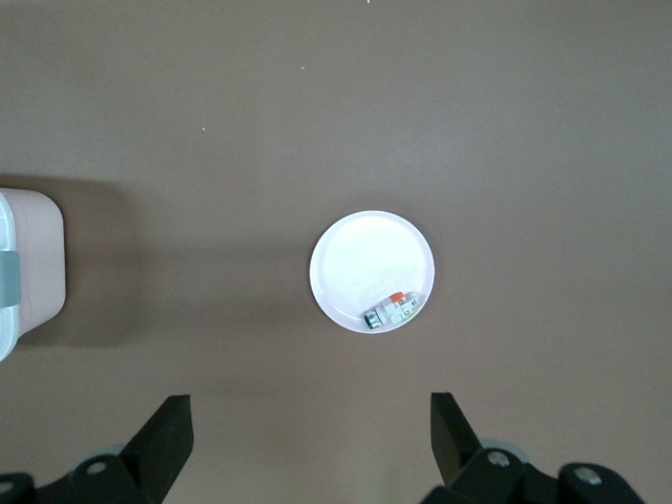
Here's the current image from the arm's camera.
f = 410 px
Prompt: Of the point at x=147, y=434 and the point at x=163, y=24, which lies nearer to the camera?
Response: The point at x=147, y=434

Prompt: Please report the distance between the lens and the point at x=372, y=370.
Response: 640 mm

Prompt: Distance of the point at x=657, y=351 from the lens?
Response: 636 mm

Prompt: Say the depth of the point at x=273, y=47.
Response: 574 mm

